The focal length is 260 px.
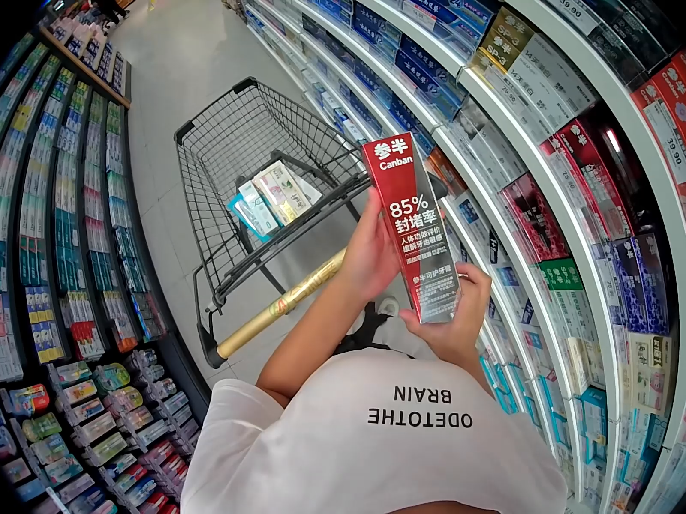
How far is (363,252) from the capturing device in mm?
274

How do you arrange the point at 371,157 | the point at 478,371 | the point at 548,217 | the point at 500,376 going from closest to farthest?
1. the point at 371,157
2. the point at 478,371
3. the point at 548,217
4. the point at 500,376

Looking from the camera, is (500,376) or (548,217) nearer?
(548,217)

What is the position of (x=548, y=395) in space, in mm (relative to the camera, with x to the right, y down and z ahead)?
(780, 523, 664)

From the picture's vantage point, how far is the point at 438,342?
10.92 inches

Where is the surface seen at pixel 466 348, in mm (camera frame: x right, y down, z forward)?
(143, 106, 270)

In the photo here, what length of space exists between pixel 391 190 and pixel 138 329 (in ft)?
4.86

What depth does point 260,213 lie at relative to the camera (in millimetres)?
891

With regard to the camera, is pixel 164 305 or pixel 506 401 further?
pixel 164 305

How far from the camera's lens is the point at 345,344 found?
32.4 centimetres

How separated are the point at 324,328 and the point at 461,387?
17.2 centimetres

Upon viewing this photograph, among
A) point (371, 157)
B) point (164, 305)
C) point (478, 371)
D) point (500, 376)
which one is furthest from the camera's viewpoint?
point (164, 305)

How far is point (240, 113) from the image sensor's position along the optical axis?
898 millimetres

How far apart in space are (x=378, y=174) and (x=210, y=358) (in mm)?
393

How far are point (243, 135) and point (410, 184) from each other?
99.1cm

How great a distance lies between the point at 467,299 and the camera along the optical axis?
255mm

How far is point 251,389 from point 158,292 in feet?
5.18

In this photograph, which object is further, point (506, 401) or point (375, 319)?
point (506, 401)

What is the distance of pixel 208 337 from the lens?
1.417ft

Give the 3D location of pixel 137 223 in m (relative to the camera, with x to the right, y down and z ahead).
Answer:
(-1.462, -0.250, 1.438)

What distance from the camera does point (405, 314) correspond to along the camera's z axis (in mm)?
279

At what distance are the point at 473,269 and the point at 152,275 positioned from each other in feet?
5.84

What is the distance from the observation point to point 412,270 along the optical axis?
26.5cm
